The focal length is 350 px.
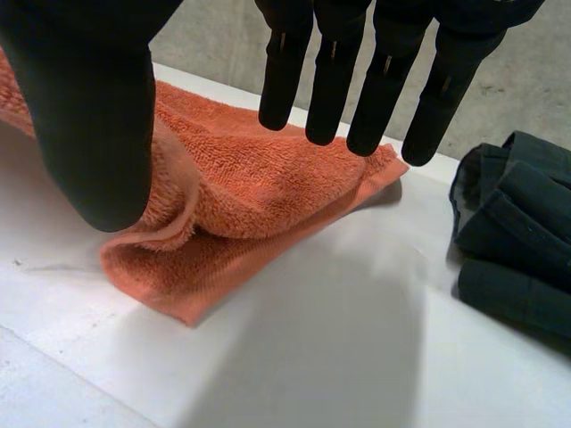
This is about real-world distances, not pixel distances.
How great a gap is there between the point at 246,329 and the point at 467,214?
215 mm

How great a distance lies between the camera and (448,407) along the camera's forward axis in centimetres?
13.3

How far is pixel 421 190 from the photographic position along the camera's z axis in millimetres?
352

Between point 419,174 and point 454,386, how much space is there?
0.977ft

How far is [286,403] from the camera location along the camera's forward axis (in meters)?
0.120

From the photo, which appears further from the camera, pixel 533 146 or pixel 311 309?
pixel 533 146

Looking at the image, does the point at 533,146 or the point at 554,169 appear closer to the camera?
the point at 554,169

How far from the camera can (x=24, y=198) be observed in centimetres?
18.6

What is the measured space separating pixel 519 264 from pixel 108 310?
0.199 meters

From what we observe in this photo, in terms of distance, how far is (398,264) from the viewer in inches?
8.50

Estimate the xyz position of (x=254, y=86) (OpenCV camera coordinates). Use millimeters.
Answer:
(-50, -224, 632)

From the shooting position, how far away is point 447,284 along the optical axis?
0.208 meters

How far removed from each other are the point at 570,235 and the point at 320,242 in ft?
0.404

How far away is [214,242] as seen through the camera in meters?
0.174

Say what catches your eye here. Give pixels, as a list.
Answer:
- towel (268, 187)

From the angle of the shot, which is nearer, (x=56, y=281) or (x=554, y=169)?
(x=56, y=281)

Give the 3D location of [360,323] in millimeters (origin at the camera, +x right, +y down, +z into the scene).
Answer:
(36, 52, 163)

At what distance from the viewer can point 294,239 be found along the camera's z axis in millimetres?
208
